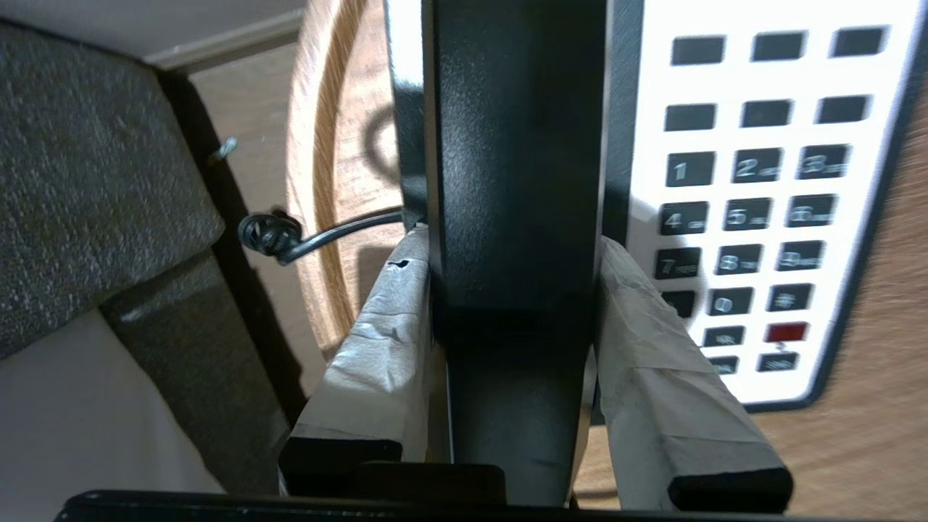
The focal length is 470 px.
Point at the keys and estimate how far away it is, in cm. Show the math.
Position in the image: (755, 218)
Edges: (726, 215), (769, 213)
Size in the image = sqrt((769 - 726)^2 + (215 - 213)^2) = 43 px
Actual size ≈ 1.4 cm
Distance = focal length * actual size / size in the image = 470 * 1.4 / 43 = 15.3 cm
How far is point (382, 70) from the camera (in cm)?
16.9
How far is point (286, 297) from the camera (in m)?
0.840
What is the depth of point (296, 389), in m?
0.888
